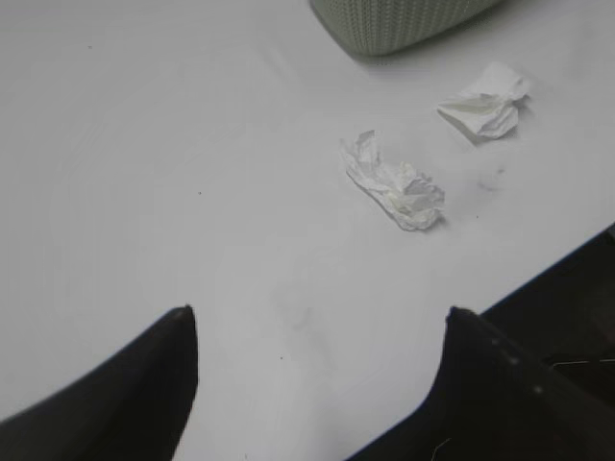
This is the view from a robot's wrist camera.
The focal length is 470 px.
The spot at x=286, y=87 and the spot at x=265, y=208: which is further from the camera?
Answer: The spot at x=286, y=87
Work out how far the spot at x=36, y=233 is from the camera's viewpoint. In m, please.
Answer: 0.311 m
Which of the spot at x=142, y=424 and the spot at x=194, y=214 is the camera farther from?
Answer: The spot at x=194, y=214
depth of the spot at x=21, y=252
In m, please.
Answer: 0.306 m
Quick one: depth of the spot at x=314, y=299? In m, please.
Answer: 0.270 m
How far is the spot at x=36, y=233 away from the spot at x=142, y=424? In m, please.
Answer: 0.270 m
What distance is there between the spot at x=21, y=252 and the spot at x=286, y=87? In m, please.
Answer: 0.210 m
